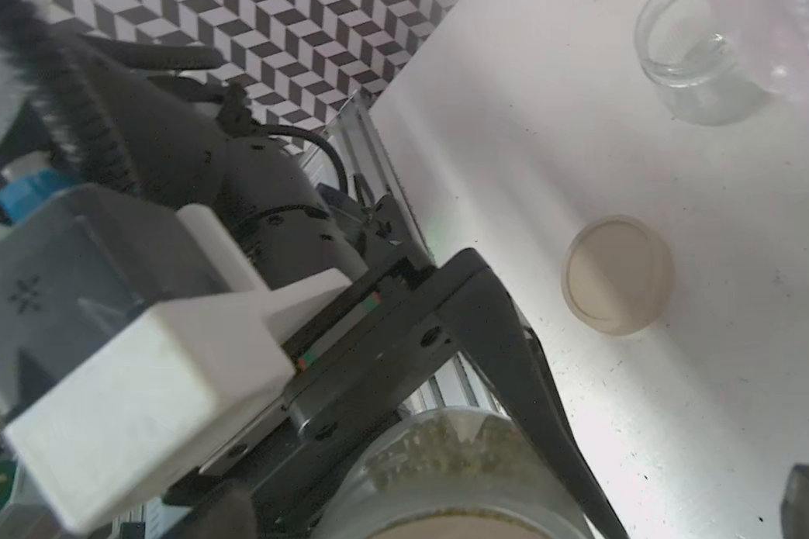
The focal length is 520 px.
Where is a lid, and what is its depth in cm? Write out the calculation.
Location: (620, 265)
Edges: (592, 326), (643, 223)
Span in pixels = √((643 - 592)² + (326 - 223)²) = 115 px
Real span ≈ 7.8 cm
Depth = focal length × real span / span in pixels = 520 × 7.8 / 115 = 35.3 cm
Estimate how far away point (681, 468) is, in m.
0.30
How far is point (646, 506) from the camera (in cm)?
30.7
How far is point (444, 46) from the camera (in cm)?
61.4
